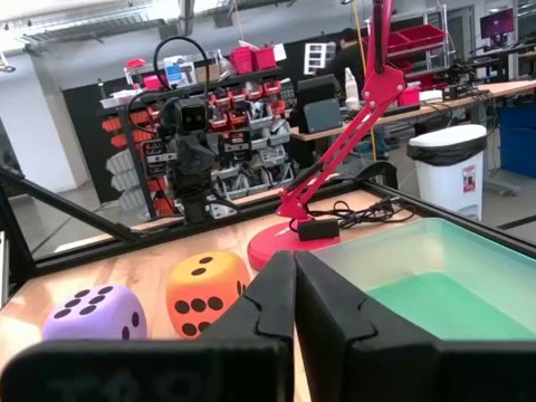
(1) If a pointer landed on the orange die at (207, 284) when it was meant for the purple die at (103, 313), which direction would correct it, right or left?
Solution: left
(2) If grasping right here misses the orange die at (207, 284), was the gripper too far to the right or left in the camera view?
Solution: right
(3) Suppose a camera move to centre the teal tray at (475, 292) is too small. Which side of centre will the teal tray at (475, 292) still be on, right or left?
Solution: right
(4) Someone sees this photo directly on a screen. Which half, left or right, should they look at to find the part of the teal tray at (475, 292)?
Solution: right
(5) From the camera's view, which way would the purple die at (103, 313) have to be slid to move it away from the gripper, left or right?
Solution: left
